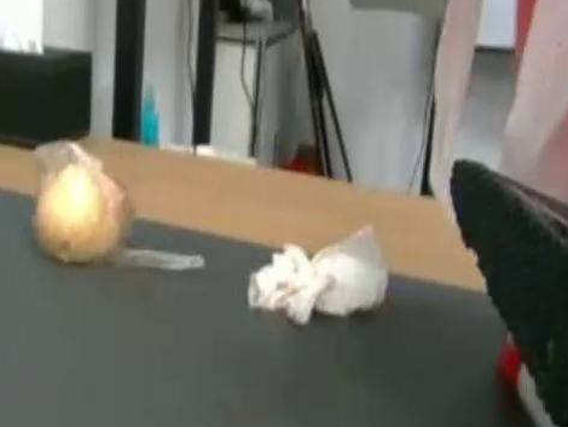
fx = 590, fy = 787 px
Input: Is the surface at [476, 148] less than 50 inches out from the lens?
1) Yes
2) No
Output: 2)
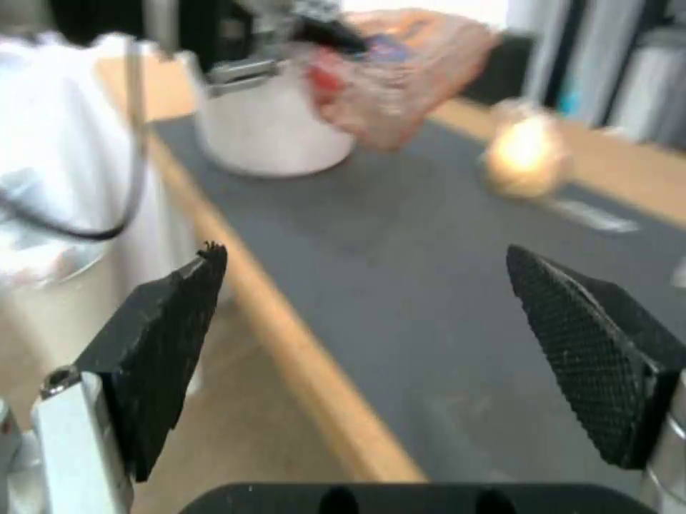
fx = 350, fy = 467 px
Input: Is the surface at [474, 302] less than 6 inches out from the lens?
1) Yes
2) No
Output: 2)
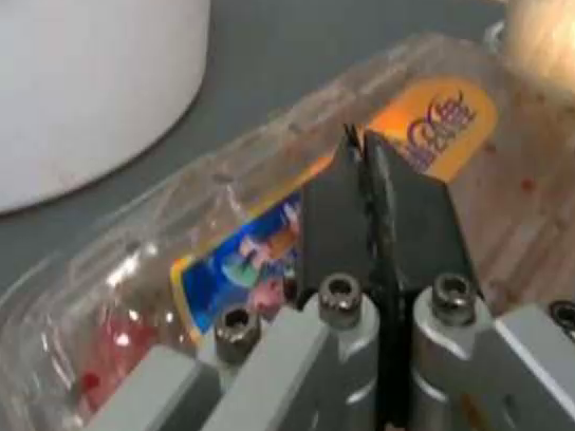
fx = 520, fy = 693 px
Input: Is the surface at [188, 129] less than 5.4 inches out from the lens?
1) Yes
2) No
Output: 2)
